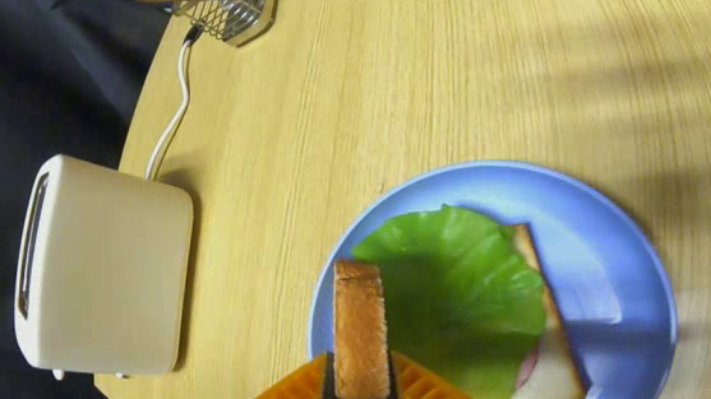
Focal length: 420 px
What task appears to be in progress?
Assembling a sandwich
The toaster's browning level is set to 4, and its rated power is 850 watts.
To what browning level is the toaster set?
4
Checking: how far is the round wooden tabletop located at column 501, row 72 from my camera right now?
Around 263 millimeters.
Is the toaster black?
No
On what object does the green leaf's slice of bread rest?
On the blue plate
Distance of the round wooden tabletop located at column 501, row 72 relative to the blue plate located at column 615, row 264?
My estimate is 164 millimeters.
